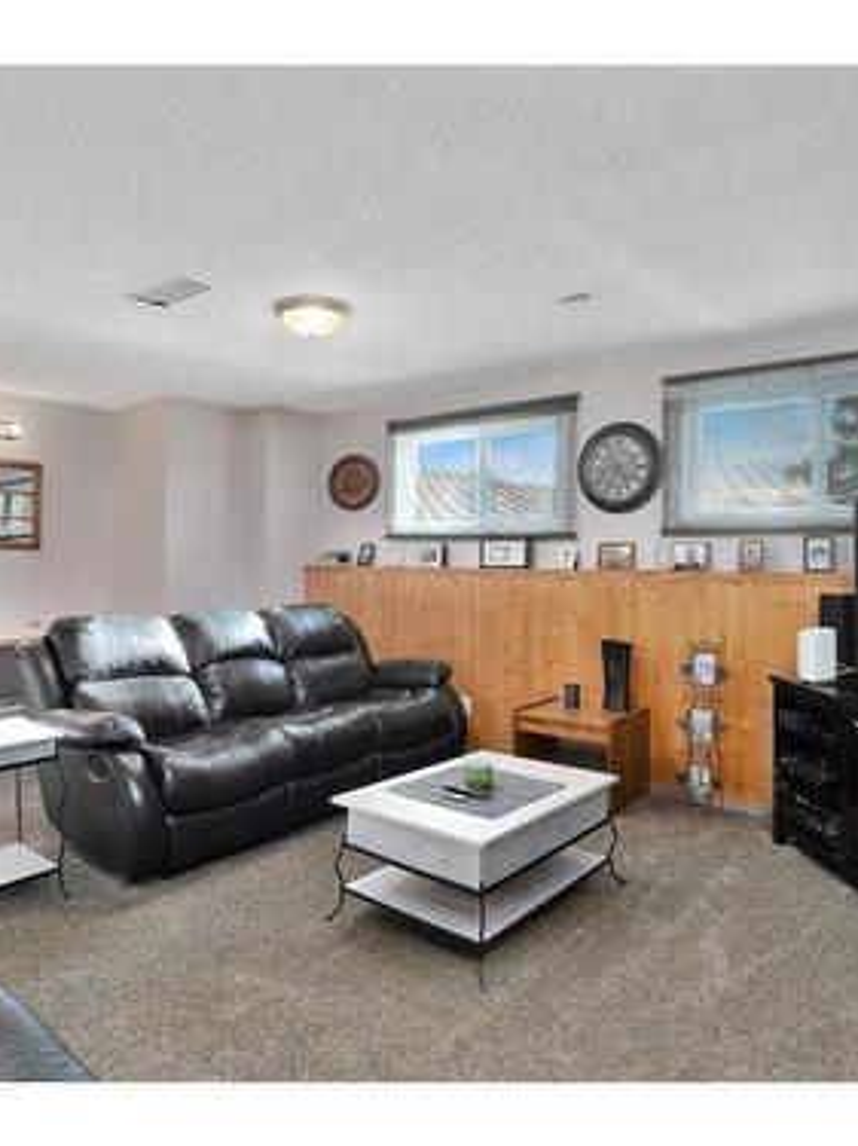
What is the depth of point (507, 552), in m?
4.916
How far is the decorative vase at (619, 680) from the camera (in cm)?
417.2
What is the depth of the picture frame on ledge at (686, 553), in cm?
416.0
